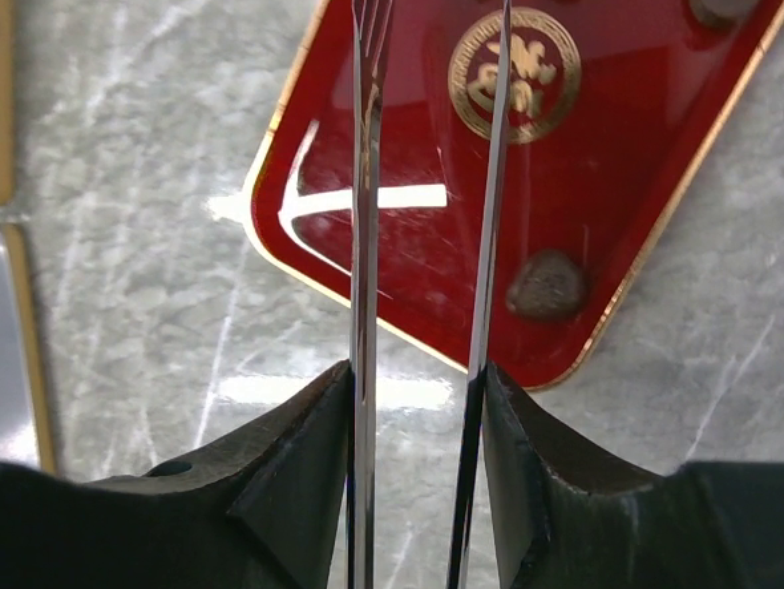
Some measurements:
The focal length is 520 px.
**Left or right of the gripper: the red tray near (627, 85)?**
right

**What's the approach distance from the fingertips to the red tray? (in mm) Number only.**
126

